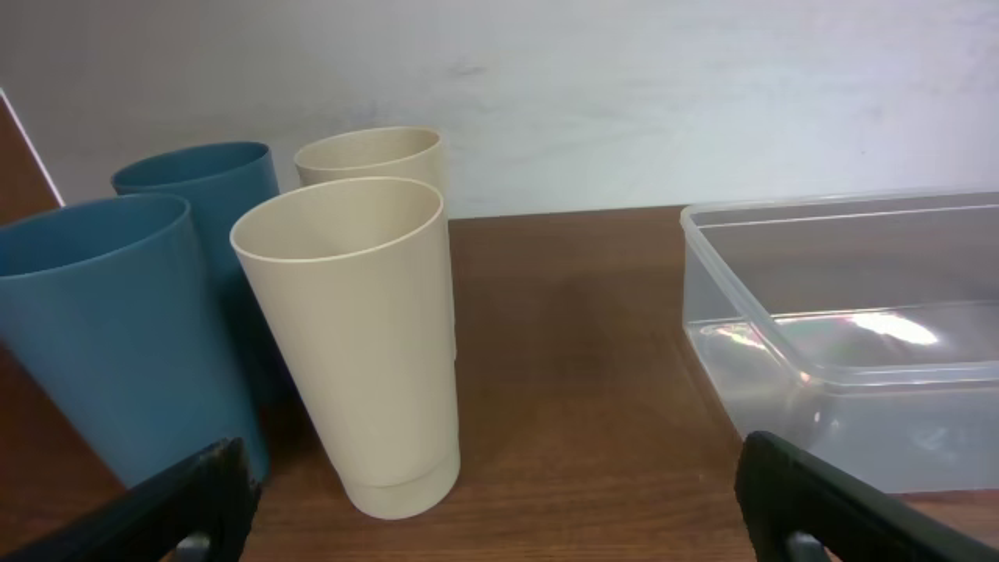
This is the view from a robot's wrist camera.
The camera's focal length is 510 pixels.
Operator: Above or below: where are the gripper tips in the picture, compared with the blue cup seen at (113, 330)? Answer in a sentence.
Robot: In the picture, the gripper tips are below the blue cup seen at (113, 330).
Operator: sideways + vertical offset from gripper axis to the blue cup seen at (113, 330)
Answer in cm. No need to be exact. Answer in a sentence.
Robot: To center the blue cup seen at (113, 330) on the tool axis, the gripper moves 16 centimeters left and 4 centimeters down.
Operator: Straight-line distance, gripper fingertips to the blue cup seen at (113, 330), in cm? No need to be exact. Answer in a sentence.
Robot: The blue cup seen at (113, 330) sits 20 centimeters from the gripper's fingertips.
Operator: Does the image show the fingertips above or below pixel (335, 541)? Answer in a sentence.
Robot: The fingertips appear above pixel (335, 541) in the image.
